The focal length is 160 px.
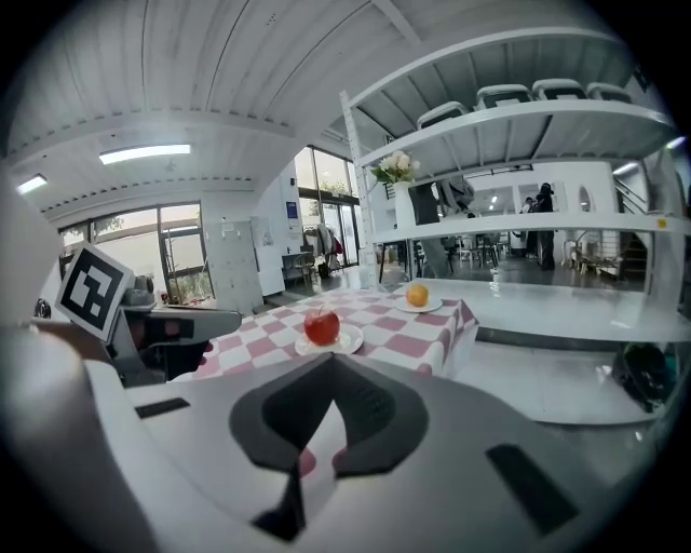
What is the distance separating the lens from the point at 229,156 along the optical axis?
2040 millimetres

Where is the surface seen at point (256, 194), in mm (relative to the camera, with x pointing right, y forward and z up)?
(-1832, 3180, 1786)

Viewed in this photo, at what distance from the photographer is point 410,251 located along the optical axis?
1.24 metres

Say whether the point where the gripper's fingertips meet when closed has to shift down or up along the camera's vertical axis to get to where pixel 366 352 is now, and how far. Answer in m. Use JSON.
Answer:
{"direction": "down", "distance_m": 0.097}

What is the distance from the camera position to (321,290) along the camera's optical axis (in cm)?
309.8

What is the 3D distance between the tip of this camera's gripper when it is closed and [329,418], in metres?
0.14

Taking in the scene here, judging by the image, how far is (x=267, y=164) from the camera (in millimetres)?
2528

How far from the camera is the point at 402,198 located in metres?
0.73

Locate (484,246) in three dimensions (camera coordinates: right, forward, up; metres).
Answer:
(3.478, 3.151, 0.696)

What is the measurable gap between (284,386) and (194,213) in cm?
402.8

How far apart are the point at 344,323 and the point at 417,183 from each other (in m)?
1.19

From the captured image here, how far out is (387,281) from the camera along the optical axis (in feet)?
9.84

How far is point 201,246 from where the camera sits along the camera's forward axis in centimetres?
269.9

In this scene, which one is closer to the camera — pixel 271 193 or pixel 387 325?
pixel 387 325

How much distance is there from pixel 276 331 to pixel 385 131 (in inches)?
59.61

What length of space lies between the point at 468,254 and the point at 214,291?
570.1 centimetres

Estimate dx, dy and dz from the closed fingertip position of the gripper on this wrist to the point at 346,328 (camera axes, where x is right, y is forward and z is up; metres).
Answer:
(0.023, 0.291, -0.080)

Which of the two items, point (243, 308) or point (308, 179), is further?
point (308, 179)

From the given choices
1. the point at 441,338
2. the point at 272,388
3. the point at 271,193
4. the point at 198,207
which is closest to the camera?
the point at 272,388

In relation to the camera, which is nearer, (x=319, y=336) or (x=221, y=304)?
(x=319, y=336)

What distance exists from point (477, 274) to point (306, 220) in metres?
4.16

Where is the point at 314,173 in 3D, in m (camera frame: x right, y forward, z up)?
(-0.733, 4.371, 3.041)

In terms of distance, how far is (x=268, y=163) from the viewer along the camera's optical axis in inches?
98.24

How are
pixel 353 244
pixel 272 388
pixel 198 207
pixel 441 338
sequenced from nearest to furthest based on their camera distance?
pixel 272 388 < pixel 441 338 < pixel 198 207 < pixel 353 244

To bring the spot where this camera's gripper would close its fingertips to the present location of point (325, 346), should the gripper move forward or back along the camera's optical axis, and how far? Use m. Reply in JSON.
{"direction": "forward", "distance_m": 0.224}

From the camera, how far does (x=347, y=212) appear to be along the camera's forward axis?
17.870ft

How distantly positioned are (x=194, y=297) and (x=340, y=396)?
150.36 inches
